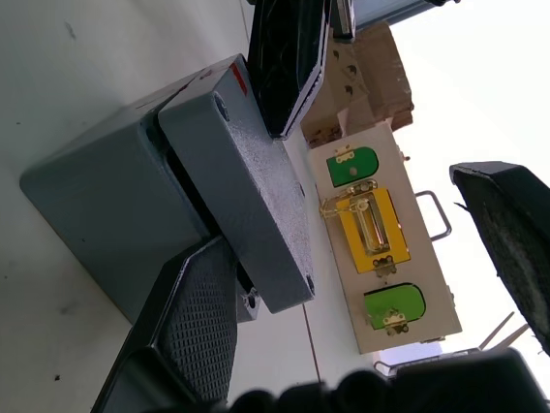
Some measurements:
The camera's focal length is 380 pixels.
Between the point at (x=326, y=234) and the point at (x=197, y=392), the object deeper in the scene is the point at (x=326, y=234).
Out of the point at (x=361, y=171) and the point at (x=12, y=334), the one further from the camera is the point at (x=361, y=171).
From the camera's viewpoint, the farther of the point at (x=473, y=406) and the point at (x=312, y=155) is the point at (x=312, y=155).
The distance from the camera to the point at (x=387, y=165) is 46.7 cm.
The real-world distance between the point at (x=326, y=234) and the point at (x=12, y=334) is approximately 41.3 cm.
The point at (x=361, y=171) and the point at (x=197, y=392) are 43.6 cm apart.
